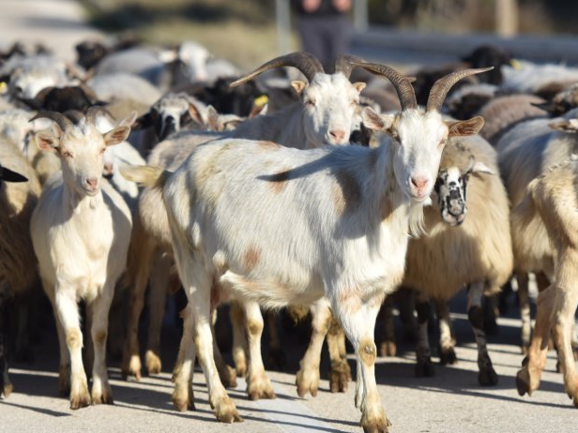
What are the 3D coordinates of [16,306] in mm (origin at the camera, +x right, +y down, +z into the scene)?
(-1971, 648, 20400)

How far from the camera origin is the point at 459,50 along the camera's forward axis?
45948 mm

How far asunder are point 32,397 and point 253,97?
8.56 m

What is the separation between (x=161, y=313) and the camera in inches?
760

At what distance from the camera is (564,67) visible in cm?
2944

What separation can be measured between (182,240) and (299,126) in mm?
2571

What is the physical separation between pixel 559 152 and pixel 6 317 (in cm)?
412

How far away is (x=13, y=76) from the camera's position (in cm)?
2769

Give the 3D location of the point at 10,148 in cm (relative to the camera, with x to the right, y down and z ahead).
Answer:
(-196, -48, 1983)

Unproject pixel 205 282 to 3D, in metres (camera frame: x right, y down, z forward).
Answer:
(-0.49, 0.39, 16.55)

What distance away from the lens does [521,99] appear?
24364 millimetres

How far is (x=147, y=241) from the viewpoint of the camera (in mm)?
18535

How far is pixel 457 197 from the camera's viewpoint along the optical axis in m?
17.4

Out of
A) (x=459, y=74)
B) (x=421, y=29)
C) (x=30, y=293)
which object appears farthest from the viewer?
(x=421, y=29)

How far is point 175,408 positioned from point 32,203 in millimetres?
2980

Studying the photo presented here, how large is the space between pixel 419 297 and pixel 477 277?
53 centimetres

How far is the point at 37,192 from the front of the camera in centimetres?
1954

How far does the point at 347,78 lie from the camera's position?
19.0 metres

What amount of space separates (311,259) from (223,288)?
944 millimetres

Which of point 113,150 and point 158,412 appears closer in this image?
point 158,412

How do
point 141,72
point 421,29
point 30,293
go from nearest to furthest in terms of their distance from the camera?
point 30,293 → point 141,72 → point 421,29

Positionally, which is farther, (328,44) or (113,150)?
(328,44)
